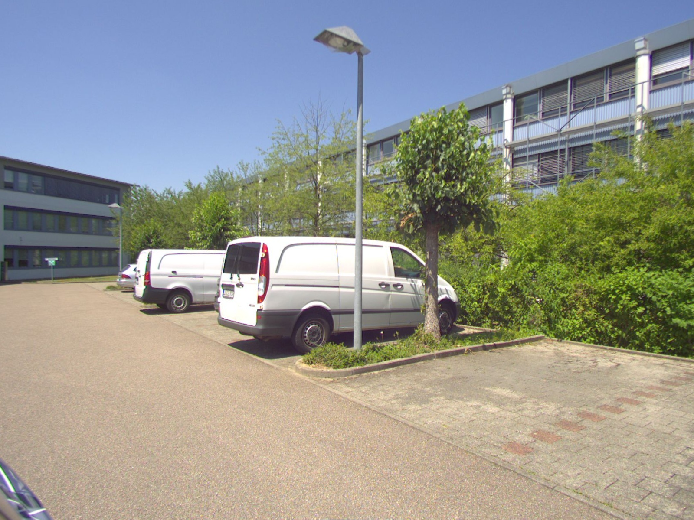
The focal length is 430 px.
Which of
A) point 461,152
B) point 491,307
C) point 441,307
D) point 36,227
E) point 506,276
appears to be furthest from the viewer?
point 36,227

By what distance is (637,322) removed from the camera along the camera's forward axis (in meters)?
7.27

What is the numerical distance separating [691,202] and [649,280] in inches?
64.0

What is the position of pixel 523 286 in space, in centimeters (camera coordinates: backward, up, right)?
(-890, -54, 363)

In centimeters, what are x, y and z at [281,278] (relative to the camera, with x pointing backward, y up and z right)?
(-654, -28, -99)

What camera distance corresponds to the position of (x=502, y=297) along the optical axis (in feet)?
30.0

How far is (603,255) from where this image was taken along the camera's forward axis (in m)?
8.12

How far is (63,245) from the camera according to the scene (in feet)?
133

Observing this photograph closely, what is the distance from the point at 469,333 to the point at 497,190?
338 centimetres

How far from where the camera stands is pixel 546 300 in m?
8.73

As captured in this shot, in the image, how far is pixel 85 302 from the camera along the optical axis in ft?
57.6

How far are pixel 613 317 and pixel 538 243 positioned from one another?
2.84 metres

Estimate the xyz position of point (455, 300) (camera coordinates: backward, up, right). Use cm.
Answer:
(-896, -81, 224)

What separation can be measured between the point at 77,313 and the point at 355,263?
405 inches

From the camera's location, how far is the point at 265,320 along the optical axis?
251 inches

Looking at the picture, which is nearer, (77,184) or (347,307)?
(347,307)

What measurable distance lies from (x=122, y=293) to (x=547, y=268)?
69.5ft

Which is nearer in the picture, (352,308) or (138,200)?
(352,308)

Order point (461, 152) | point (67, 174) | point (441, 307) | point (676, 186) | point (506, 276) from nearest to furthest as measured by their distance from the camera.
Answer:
point (461, 152)
point (441, 307)
point (676, 186)
point (506, 276)
point (67, 174)

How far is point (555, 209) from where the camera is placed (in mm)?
10226

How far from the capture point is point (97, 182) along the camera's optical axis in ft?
146

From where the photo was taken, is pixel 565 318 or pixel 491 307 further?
pixel 491 307

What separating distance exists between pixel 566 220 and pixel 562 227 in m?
0.34
